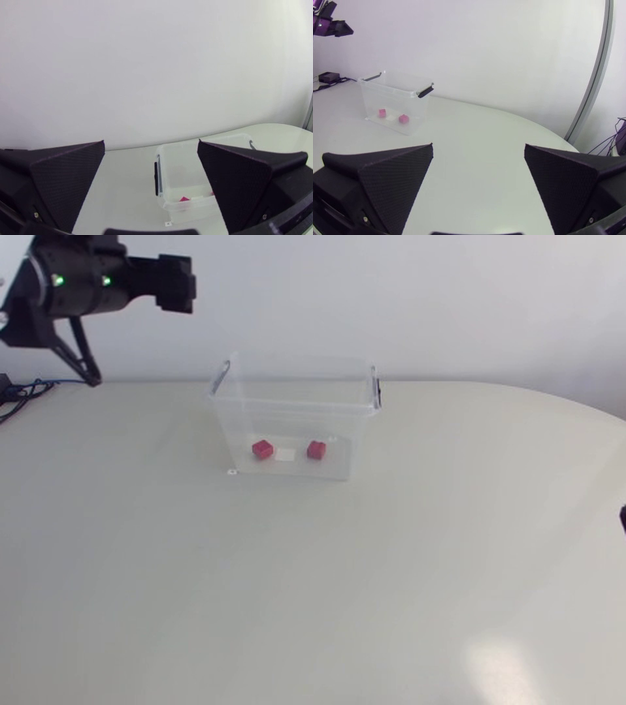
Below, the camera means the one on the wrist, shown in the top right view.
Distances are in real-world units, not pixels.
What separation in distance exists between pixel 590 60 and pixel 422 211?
1109mm

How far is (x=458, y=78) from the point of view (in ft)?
2.686

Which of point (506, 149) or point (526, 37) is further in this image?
point (526, 37)

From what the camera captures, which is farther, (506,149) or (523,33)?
(523,33)

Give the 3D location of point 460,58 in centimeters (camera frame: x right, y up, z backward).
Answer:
(-5.1, 32.0, -76.3)

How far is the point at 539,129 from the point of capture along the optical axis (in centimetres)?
73.1

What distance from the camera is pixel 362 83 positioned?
434mm

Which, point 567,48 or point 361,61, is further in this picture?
point 361,61

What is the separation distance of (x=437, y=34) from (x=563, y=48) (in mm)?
721

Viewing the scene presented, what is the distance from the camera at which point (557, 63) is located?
0.710 meters

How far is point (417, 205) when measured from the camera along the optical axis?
0.295 meters

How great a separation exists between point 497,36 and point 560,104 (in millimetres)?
576

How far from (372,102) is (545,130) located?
32.53 inches

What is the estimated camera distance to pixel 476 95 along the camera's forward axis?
2.805ft

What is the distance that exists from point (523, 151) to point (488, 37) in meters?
0.586

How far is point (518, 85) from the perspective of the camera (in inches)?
31.60

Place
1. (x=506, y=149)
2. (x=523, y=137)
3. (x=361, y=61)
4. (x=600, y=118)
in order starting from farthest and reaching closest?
(x=600, y=118)
(x=361, y=61)
(x=523, y=137)
(x=506, y=149)

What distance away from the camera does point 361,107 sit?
0.594 m

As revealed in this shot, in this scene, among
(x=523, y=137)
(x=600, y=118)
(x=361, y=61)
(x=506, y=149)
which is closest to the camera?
(x=506, y=149)

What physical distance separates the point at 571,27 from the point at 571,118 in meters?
0.613

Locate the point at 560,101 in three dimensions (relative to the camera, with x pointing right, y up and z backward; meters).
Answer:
(0.579, 0.097, -0.817)

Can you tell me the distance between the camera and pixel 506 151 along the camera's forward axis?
53.8 cm

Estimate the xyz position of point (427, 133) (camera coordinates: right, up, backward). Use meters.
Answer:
(-0.160, -0.061, -0.547)
